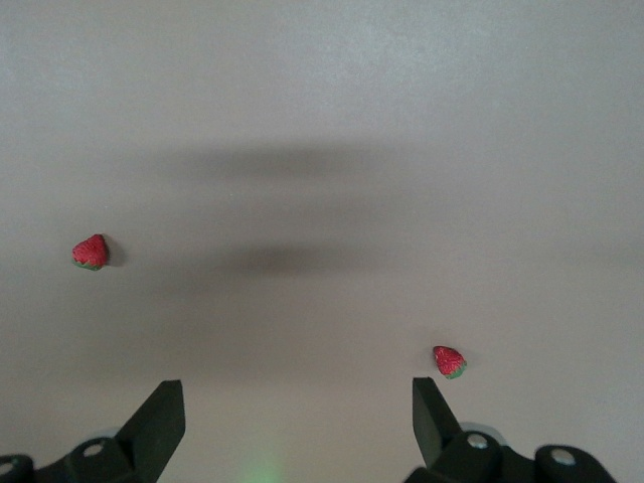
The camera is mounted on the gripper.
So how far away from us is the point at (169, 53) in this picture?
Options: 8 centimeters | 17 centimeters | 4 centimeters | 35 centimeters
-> 35 centimeters
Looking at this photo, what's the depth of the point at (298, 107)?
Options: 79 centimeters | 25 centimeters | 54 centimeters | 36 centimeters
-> 36 centimeters
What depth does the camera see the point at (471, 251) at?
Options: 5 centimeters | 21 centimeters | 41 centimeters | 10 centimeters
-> 41 centimeters
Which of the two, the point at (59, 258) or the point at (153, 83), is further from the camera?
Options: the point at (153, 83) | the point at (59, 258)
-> the point at (59, 258)
